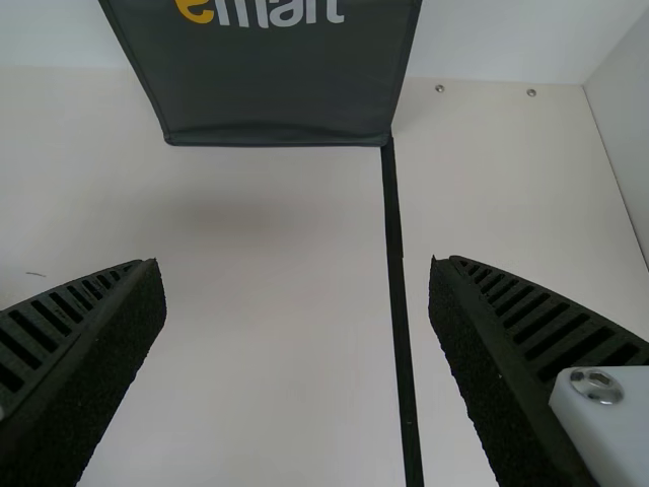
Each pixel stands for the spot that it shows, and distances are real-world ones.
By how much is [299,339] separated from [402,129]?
12.60 inches

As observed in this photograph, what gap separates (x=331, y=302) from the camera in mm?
445

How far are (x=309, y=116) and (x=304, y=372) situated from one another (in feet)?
0.97

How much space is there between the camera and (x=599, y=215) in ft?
1.68

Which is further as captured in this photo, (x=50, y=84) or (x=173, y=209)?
(x=50, y=84)

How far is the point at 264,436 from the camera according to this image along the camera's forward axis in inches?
15.17

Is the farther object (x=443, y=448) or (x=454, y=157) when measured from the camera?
(x=454, y=157)

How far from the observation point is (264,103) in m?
0.46

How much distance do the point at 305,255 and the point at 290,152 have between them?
14.8 cm

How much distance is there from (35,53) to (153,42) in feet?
0.98

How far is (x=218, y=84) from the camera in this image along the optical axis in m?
0.43

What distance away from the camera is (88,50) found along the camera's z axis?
549mm

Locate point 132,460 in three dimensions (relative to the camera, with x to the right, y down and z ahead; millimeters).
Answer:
(-182, 204, 371)

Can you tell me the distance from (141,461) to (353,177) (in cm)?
38.7

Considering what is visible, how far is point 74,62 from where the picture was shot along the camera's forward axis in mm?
568

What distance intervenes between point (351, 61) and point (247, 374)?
13.35 inches

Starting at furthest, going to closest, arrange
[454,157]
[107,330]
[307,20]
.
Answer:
[454,157]
[307,20]
[107,330]

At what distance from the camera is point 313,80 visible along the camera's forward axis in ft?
1.41

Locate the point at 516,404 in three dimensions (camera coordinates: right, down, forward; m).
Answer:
(0.033, 0.027, 0.067)

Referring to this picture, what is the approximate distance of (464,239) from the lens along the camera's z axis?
1.595 feet

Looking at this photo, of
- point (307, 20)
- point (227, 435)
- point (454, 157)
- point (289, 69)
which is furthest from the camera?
point (454, 157)

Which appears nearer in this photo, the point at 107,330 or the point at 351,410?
the point at 107,330

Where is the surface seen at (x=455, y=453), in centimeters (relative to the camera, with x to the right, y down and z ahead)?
(12.8, 20.6, 38.7)
